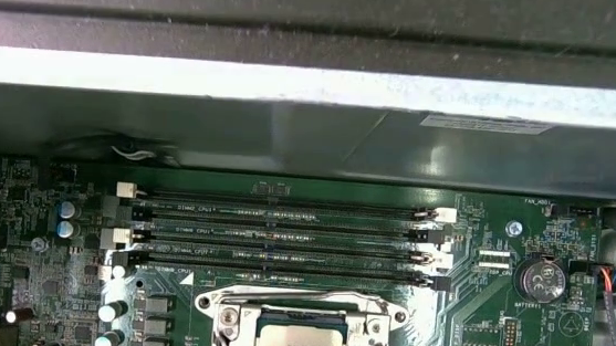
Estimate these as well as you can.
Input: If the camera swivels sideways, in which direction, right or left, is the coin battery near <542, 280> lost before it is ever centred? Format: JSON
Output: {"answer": "left"}
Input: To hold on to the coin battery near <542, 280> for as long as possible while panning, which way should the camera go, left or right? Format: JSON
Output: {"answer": "right"}
